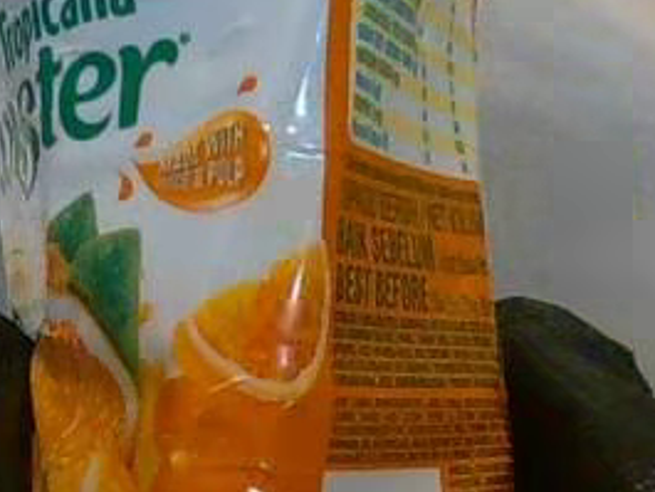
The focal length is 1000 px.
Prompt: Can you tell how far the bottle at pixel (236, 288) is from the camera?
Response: 7.2 centimeters or so.

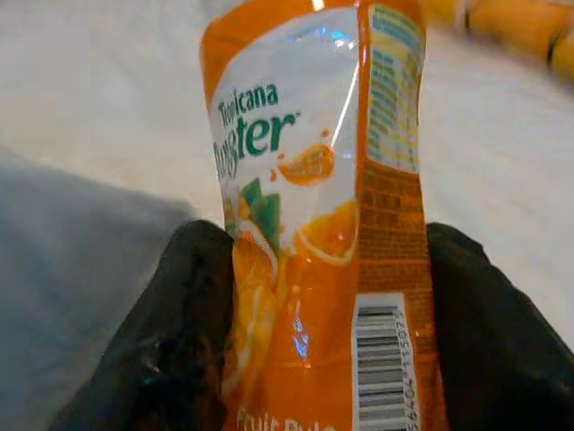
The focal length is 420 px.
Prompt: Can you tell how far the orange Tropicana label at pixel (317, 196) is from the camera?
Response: 7.2 centimeters or so.

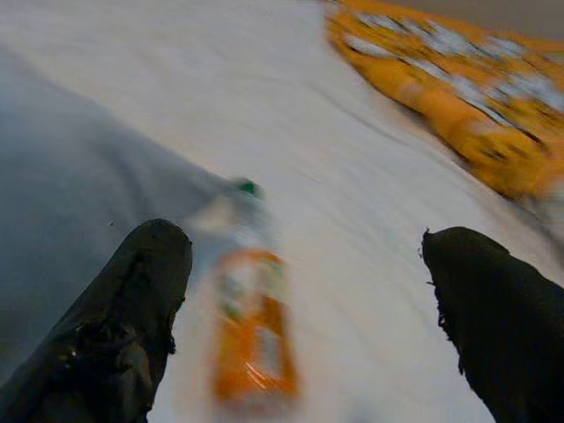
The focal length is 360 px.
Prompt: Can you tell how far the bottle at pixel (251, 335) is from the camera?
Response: 21.3 centimeters or so.

